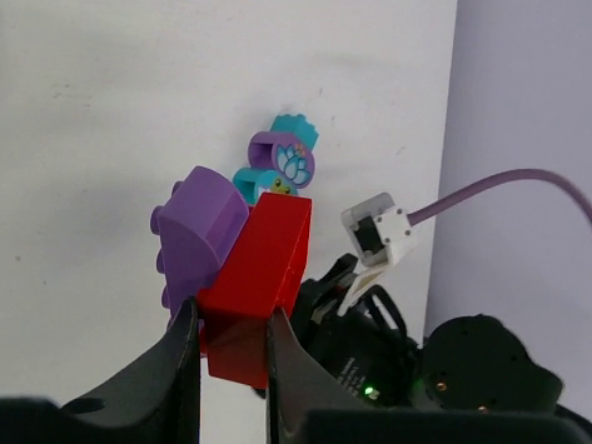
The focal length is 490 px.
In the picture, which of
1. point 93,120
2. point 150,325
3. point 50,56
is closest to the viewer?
point 50,56

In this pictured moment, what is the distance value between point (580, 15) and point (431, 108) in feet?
0.64

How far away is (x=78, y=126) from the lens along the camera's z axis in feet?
1.07

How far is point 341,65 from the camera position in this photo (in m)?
0.53

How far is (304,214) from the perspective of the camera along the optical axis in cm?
17.2

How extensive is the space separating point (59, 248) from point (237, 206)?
223 mm

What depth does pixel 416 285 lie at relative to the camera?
75.3 cm

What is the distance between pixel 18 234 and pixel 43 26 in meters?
0.13

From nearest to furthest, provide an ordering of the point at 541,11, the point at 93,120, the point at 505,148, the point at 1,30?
the point at 1,30 → the point at 93,120 → the point at 541,11 → the point at 505,148

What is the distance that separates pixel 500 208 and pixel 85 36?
23.82 inches

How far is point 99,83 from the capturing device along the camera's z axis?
333 millimetres

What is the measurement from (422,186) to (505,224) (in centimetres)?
13.5

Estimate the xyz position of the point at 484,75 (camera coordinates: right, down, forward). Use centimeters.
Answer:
(26.3, -20.4, 71.6)

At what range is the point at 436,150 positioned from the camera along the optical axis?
0.72 m

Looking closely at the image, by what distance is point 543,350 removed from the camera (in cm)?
72.1

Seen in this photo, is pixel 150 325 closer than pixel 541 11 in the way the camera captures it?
Yes

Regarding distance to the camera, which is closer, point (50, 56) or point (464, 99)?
point (50, 56)

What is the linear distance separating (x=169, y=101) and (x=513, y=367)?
29.6cm

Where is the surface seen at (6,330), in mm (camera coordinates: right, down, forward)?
(-193, 72, 308)

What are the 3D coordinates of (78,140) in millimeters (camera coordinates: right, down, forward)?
(-149, -56, 328)

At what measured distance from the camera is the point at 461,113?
746 millimetres

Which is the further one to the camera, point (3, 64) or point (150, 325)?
point (150, 325)

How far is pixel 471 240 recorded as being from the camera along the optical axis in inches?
30.25
